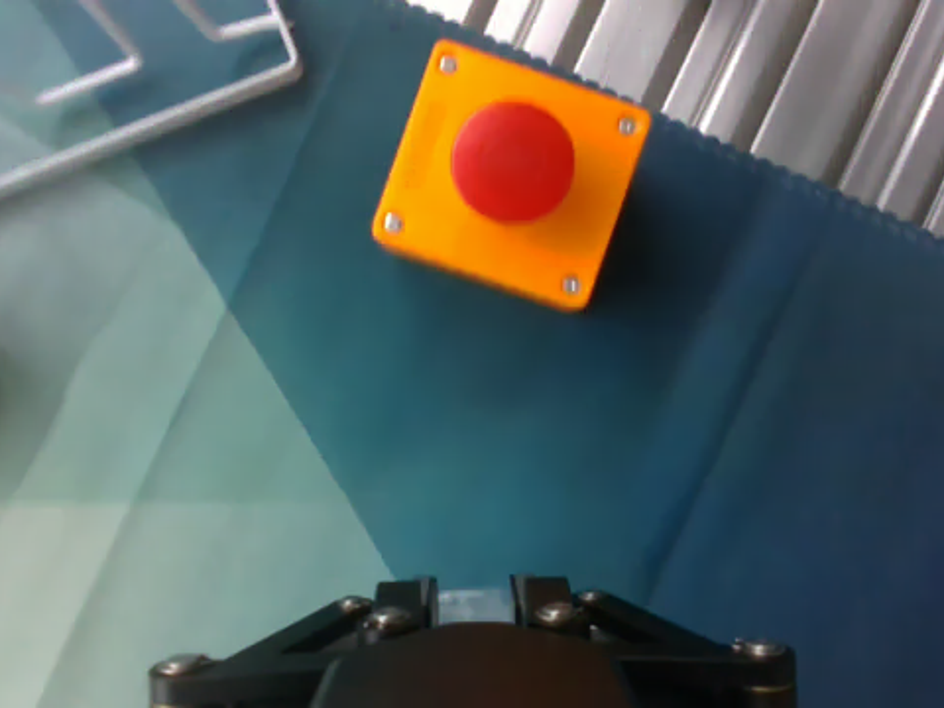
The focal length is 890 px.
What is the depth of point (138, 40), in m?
0.361
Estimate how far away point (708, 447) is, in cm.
36.3
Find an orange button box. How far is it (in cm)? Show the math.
Position in the image: (510, 174)
Edge pixels: (403, 140), (615, 213)
Span in pixels = √((615 - 403)² + (213 - 140)²) = 224 px
Physical span ≈ 7.6 cm
Depth = focal length × physical span / span in pixels = 890 × 7.6 / 224 = 30.2 cm
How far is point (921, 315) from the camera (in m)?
0.364
